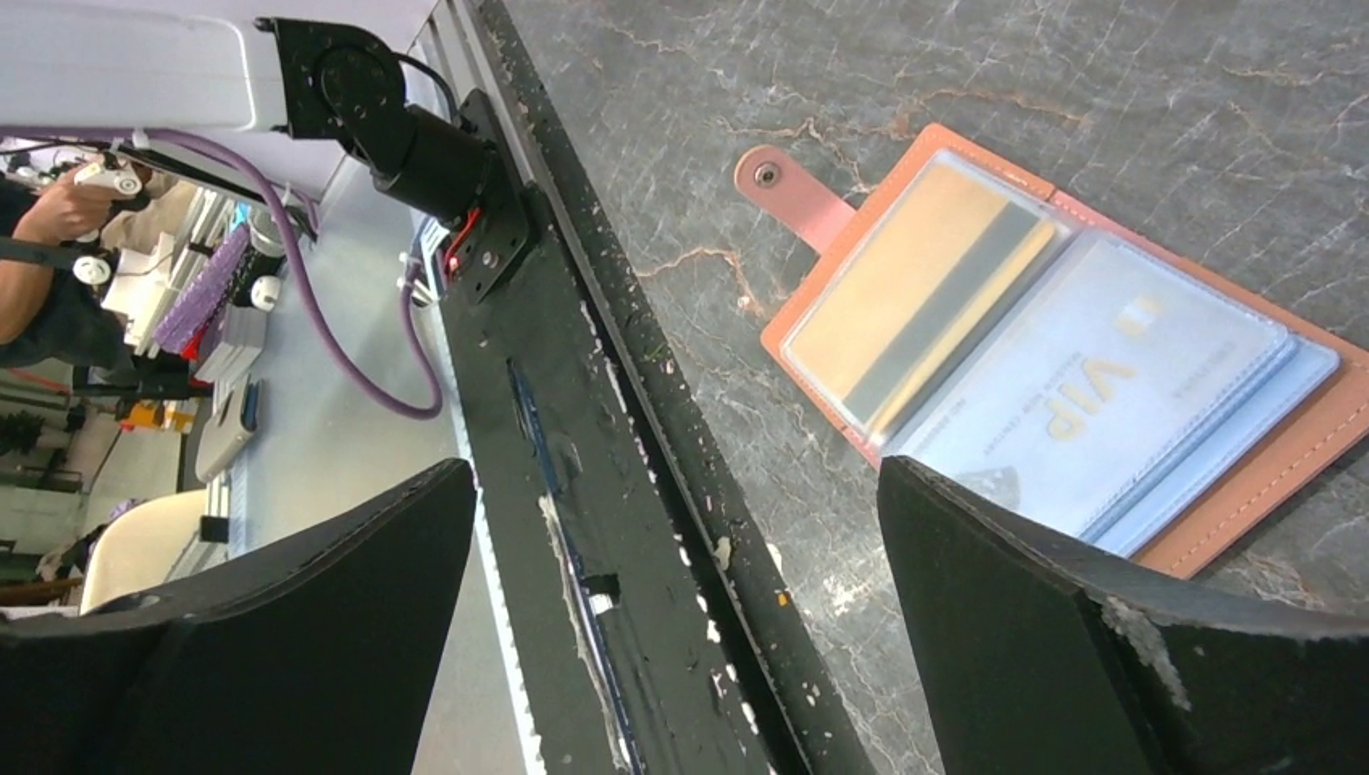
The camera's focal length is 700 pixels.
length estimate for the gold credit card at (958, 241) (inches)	3.4
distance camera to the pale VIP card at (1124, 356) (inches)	7.4
